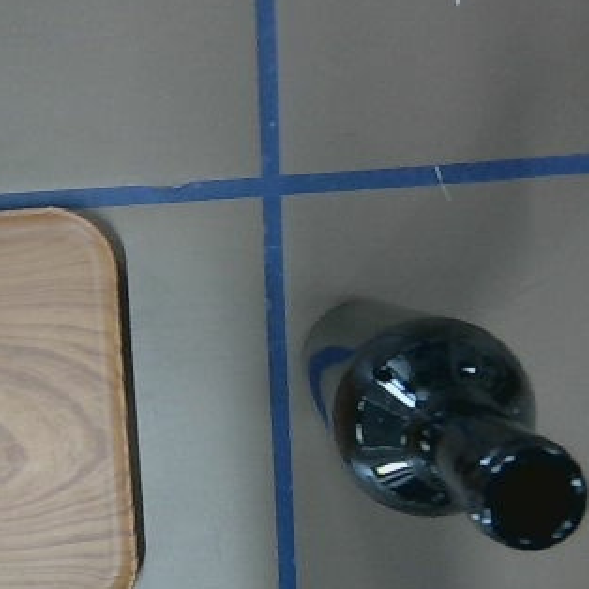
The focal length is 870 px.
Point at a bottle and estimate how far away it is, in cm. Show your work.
Pixel: (422, 398)
Edge pixels: (417, 514), (477, 327)
Size in pixels = sqrt((477 - 417)^2 + (514 - 327)^2) = 196 px
Actual size ≈ 7.0 cm
Distance = focal length * actual size / size in pixels = 870 * 7.0 / 196 = 31.1 cm
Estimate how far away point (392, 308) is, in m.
0.459
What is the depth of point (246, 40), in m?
0.440
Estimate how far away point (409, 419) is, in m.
0.288
